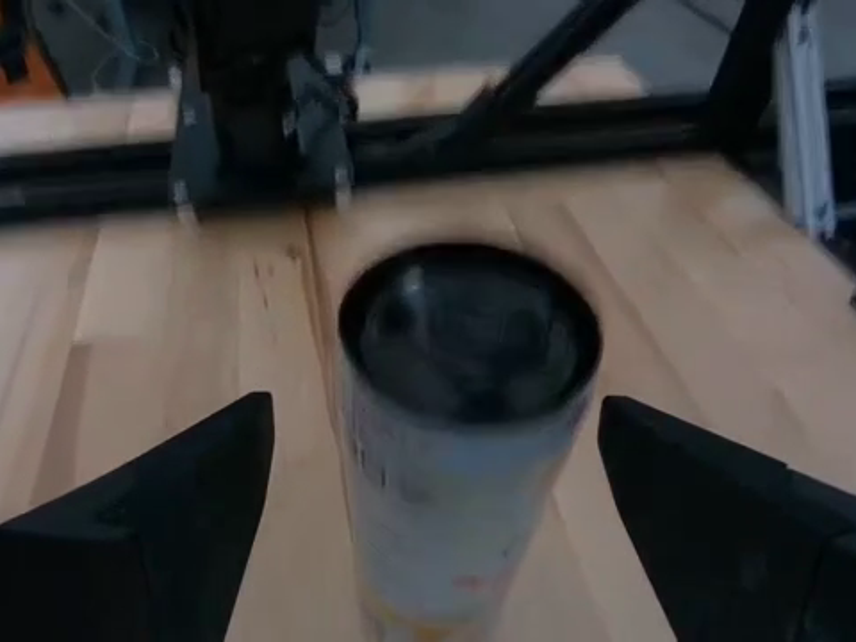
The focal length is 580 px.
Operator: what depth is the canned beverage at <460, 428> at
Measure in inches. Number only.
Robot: 4.1
